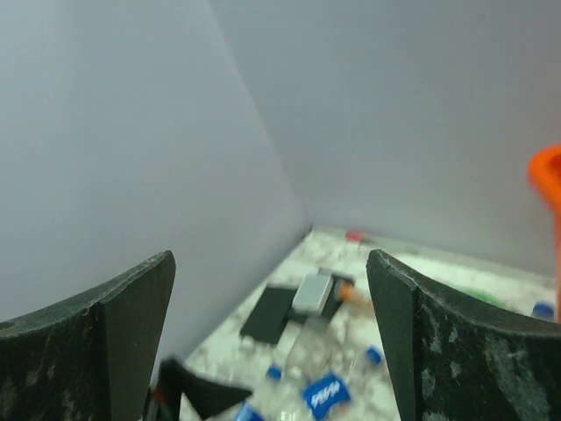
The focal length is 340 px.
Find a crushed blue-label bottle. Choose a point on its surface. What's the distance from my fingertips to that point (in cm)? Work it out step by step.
Where the fingertips would meet: pixel (269, 258), depth ~ 14.9 cm
Crushed blue-label bottle: pixel (328, 392), depth ~ 59.4 cm
Ahead = object depth - fingertip depth = 59.4 - 14.9 = 44.5 cm
Right of the fingertips ~ 8.4 cm
Down from the fingertips ~ 29.3 cm
Distance = sqrt(ahead**2 + right**2 + down**2) = sqrt(44.5**2 + 8.4**2 + 29.3**2) = 53.9 cm
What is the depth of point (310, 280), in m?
0.838
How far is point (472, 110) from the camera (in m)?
0.579
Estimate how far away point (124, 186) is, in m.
0.730
